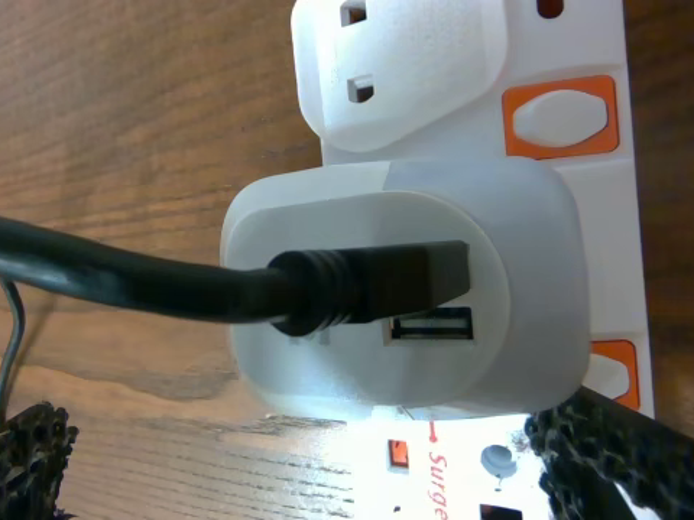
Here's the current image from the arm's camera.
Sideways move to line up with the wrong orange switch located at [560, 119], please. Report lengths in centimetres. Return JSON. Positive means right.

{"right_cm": 5.6}

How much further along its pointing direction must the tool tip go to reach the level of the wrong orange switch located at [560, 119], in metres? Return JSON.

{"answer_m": 0.026}

